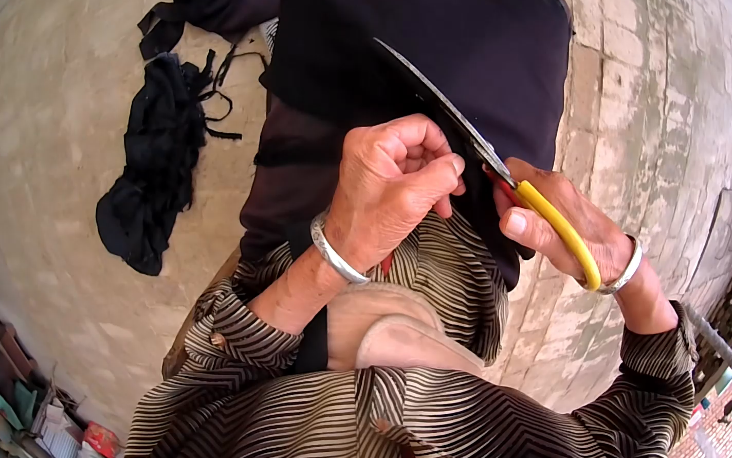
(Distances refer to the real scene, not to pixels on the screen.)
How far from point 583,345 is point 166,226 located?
166.5 centimetres

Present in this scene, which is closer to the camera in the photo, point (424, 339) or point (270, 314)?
point (270, 314)

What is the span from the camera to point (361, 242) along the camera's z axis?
0.627 ft

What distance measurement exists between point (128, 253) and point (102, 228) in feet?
0.48

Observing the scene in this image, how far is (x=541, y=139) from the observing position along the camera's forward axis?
258 mm

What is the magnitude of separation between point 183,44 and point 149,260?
0.59 m

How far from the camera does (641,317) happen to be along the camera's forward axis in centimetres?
18.1

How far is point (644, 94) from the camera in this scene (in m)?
0.64

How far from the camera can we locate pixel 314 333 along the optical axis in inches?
10.66

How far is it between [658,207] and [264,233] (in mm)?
1328

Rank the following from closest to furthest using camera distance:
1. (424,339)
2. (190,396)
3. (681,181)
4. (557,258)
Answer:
(557,258)
(190,396)
(424,339)
(681,181)

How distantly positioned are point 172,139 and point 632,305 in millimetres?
856

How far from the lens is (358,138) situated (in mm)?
184

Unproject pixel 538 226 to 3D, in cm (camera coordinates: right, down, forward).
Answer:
(9.8, -0.1, 16.2)

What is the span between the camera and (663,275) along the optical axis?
1.00 metres

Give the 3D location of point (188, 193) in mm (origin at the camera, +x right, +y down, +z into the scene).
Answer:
(-450, -88, 705)

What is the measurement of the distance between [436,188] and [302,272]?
0.340 feet

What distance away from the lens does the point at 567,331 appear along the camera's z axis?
1.05 metres

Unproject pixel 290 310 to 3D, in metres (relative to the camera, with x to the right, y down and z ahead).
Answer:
(-0.057, 0.060, 0.225)

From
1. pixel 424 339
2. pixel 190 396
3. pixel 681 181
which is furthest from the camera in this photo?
pixel 681 181

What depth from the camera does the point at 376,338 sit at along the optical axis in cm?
25.5

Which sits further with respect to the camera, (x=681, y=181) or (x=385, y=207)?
(x=681, y=181)
